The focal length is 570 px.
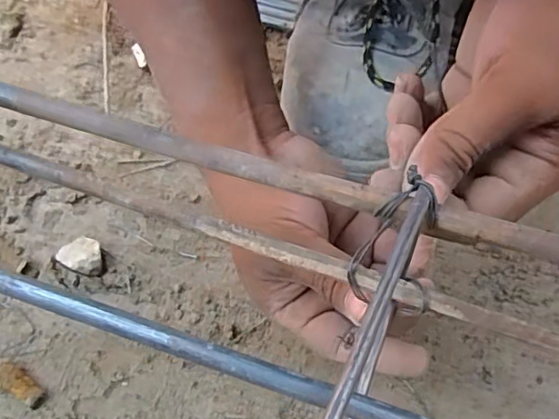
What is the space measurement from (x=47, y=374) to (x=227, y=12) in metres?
0.220

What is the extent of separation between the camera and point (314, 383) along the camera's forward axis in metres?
0.164

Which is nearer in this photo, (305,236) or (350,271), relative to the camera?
(350,271)

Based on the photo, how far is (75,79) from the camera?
462 mm

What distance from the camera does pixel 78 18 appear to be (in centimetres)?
50.2

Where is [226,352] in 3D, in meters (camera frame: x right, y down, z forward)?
(-0.016, 0.044, 0.169)

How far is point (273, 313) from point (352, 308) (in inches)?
2.36

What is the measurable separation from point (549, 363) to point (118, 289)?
0.261 meters

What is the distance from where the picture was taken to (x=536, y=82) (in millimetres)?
194

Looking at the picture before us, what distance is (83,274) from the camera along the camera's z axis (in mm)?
347

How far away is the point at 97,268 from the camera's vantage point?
352 millimetres

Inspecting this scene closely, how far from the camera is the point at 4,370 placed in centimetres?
31.2

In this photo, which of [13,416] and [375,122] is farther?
[375,122]

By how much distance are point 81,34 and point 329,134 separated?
0.827 ft

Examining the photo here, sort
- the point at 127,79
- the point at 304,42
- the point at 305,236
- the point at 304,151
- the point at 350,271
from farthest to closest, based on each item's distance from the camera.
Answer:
the point at 127,79 > the point at 304,42 > the point at 304,151 > the point at 305,236 > the point at 350,271

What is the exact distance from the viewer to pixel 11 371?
0.313 m

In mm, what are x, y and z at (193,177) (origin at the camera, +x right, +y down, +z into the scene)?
(-58, -19, 394)

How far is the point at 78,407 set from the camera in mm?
306

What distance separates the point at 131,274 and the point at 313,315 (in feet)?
0.452

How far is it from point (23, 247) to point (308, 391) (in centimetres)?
27.4

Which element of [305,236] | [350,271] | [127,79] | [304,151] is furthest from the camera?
[127,79]

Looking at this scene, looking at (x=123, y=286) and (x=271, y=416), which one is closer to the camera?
(x=271, y=416)

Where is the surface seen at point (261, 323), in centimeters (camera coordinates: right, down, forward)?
(-1.1, 6.9, 33.5)
